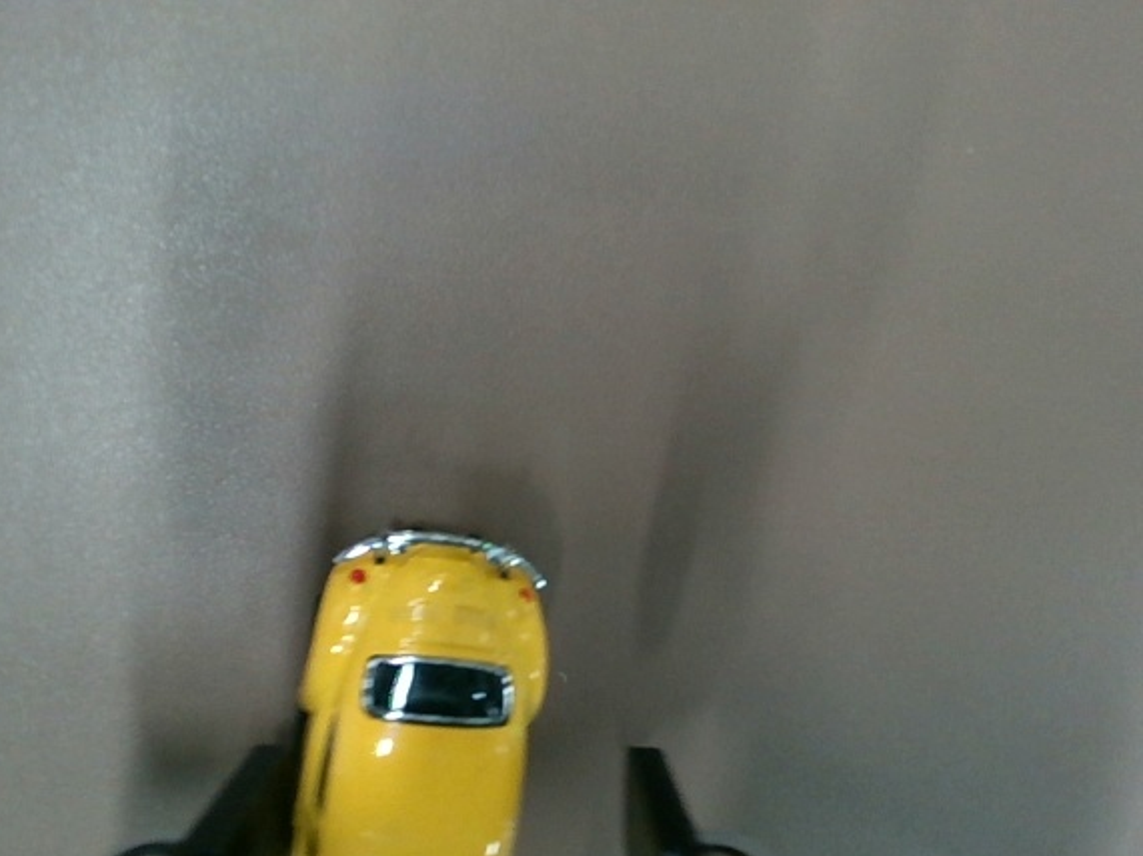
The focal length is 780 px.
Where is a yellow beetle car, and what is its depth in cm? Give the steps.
Position in the image: (425, 679)
Edges: (306, 736), (523, 771)
Size in the image = √((523 - 306)² + (771 - 736)²) = 220 px
Real size ≈ 3.8 cm
Depth = focal length · real size / size in the image = 780 · 3.8 / 220 = 13.5 cm
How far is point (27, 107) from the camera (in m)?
0.120
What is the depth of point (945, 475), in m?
0.163
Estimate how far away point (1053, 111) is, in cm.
15.1
